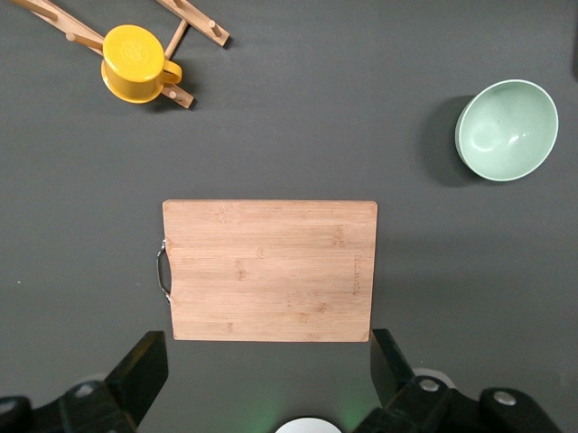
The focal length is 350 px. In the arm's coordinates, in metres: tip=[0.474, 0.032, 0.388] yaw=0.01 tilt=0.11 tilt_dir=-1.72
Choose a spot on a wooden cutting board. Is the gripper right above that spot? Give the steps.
Wooden cutting board: pixel (271, 268)
Going straight down, the gripper lands at: (289, 211)
Error right in the image: about -0.031 m
Error up in the image: about -0.093 m
Image right, in the arm's axes = (cos(yaw), sin(yaw)) = (cos(0.01), sin(0.01)) = (1.000, 0.010)
Image up, in the arm's axes = (-sin(yaw), cos(yaw)) = (-0.010, 1.000)
Move = error right * image right + error up * image up = -0.031 * (1.000, 0.010) + (-0.093) * (-0.010, 1.000) = (-0.030, -0.093) m
Target = tip + move = (0.474, 0.032) + (-0.030, -0.093) = (0.444, -0.061) m
Length of the move = sqrt((-0.030)^2 + (-0.093)^2) = 0.098 m
Lined up (within 0.02 m)? 0.098 >= 0.02, so no
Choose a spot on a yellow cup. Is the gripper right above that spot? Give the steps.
Yellow cup: pixel (133, 62)
Going straight down, the gripper lands at: (289, 211)
Error right in the image: about -0.176 m
Error up in the image: about 0.199 m
Image right, in the arm's axes = (cos(yaw), sin(yaw)) = (cos(0.01), sin(0.01)) = (1.000, 0.010)
Image up, in the arm's axes = (-sin(yaw), cos(yaw)) = (-0.010, 1.000)
Move = error right * image right + error up * image up = -0.176 * (1.000, 0.010) + 0.199 * (-0.010, 1.000) = (-0.178, 0.197) m
Target = tip + move = (0.474, 0.032) + (-0.178, 0.197) = (0.296, 0.229) m
Length of the move = sqrt((-0.178)^2 + 0.197^2) = 0.266 m
Lined up (within 0.02 m)? 0.266 >= 0.02, so no
